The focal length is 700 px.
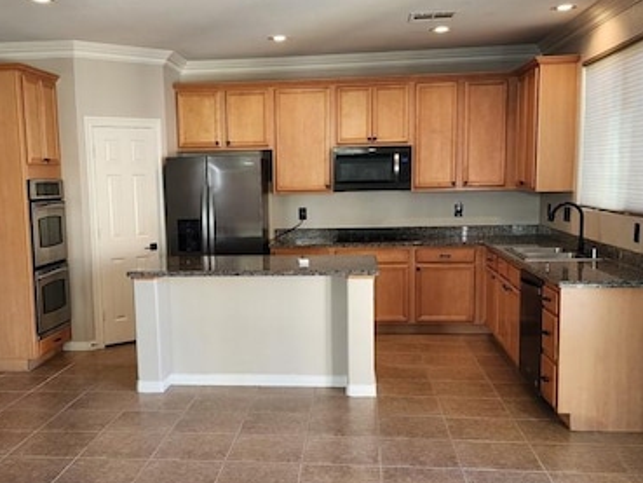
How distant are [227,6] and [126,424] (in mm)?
2872

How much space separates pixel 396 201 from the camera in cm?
719

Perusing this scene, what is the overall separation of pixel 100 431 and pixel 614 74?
4.21 meters

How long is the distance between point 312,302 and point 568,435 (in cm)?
183

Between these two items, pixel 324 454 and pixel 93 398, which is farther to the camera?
pixel 93 398

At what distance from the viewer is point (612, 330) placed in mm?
4065

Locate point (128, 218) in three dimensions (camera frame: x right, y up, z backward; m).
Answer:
(-1.76, 0.20, -6.29)

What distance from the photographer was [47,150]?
570 cm

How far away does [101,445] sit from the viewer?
12.6ft

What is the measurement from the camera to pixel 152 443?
152 inches

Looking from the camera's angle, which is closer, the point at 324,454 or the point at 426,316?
the point at 324,454

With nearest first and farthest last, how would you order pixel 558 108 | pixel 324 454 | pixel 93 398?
1. pixel 324 454
2. pixel 93 398
3. pixel 558 108

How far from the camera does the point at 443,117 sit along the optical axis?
22.0 ft

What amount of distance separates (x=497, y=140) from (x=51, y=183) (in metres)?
4.00

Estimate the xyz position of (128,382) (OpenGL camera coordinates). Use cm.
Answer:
(-144, -105, -509)

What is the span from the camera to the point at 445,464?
3.62 metres

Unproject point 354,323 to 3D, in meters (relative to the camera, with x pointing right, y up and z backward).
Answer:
(0.22, -0.55, -4.70)

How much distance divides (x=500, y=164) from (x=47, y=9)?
412cm

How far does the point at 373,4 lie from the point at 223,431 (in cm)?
305

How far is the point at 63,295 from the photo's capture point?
5.91m

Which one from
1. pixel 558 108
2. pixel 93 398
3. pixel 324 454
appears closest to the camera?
pixel 324 454

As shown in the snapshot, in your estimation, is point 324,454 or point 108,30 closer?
point 324,454

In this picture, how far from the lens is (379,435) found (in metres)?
4.03
